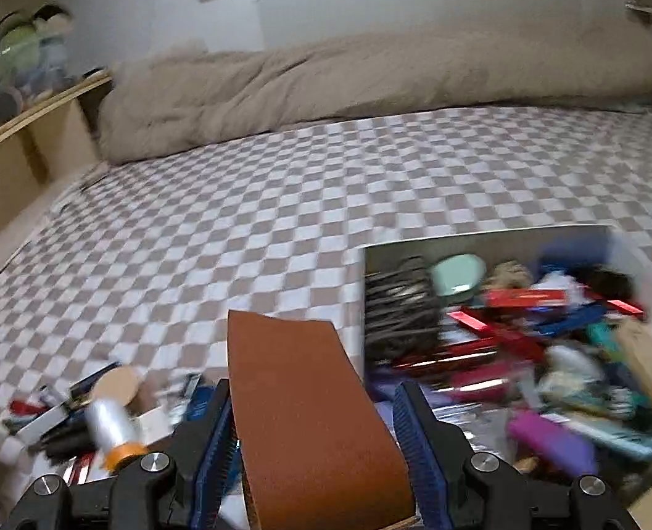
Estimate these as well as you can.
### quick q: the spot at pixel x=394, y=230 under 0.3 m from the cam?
No.

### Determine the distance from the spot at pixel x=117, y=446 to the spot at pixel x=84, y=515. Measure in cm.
27 cm.

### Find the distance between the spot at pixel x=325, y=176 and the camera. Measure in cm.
72 cm.

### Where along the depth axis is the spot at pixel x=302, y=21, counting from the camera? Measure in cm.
110 cm.

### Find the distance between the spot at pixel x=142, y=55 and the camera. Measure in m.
1.16 m.

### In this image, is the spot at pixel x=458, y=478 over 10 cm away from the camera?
No.

